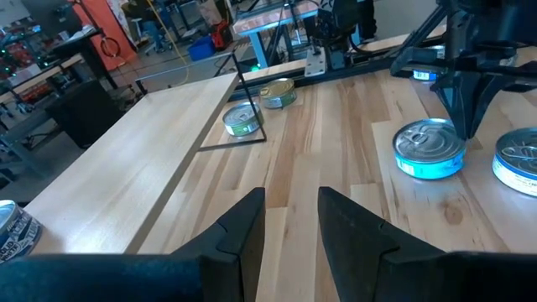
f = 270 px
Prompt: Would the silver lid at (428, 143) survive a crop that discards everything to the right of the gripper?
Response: No.

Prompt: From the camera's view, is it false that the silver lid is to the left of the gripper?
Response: Yes.

